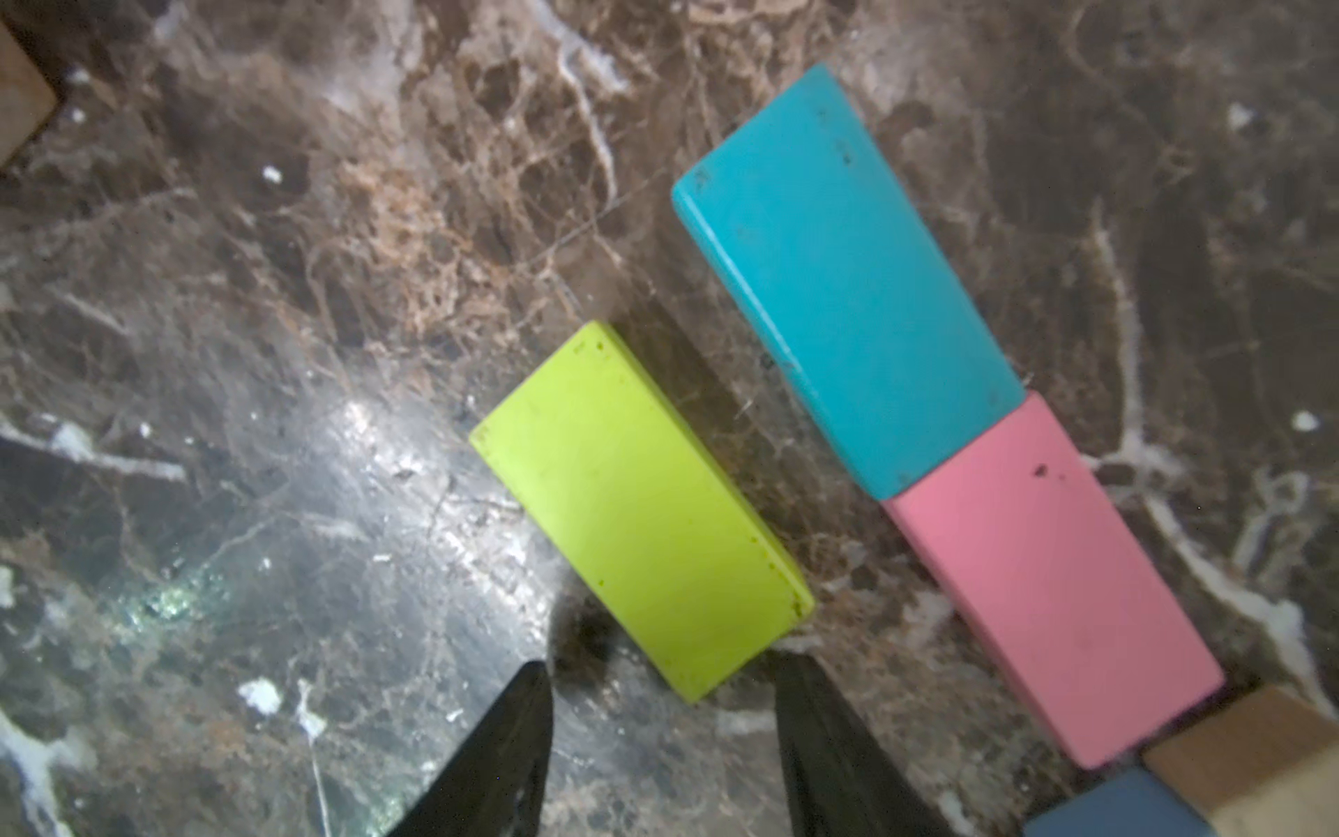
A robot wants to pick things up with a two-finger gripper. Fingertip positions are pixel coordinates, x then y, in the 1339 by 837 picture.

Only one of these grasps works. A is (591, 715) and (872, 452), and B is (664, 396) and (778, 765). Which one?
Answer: A

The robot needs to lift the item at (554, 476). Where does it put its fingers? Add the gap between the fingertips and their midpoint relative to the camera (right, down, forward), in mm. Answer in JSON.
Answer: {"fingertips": [[549, 587], [756, 409]], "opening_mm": 54, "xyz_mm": [-4, 16, 93]}

